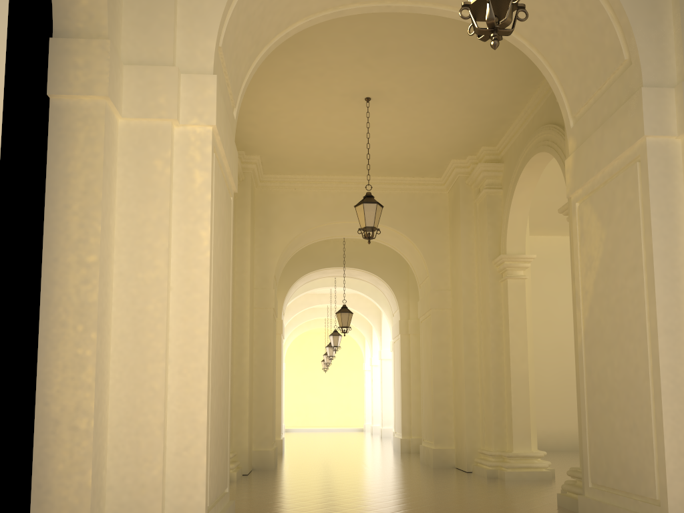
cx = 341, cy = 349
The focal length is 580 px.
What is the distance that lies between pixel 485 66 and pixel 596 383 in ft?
19.0

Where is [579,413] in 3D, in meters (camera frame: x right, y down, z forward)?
(2.87, 0.77, 7.07)

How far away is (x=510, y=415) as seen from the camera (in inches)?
439

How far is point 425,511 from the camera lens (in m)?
7.48

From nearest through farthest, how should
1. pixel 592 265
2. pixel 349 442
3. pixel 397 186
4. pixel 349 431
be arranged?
pixel 592 265 → pixel 397 186 → pixel 349 442 → pixel 349 431

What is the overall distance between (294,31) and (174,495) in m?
4.93

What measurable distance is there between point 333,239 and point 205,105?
13.4 metres

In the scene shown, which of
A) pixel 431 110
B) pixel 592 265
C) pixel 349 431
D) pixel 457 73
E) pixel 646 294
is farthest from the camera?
pixel 349 431

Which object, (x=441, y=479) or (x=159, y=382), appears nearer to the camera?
(x=159, y=382)

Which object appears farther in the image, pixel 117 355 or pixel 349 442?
pixel 349 442

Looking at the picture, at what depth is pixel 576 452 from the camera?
1722 centimetres

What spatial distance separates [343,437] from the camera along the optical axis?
2721 cm

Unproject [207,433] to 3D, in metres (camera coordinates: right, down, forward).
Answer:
(-1.03, 0.64, 4.48)

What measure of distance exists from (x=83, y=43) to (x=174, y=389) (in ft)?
8.53

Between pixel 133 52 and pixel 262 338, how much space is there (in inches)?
342

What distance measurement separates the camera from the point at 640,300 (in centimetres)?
499

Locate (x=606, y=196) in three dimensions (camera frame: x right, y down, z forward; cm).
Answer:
(251, -146, 556)

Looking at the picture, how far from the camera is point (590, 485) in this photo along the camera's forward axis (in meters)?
5.90

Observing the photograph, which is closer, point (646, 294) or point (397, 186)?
point (646, 294)

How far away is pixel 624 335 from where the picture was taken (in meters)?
5.24

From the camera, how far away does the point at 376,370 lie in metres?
30.6

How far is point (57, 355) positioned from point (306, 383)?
35.6m

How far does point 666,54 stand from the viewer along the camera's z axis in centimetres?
500
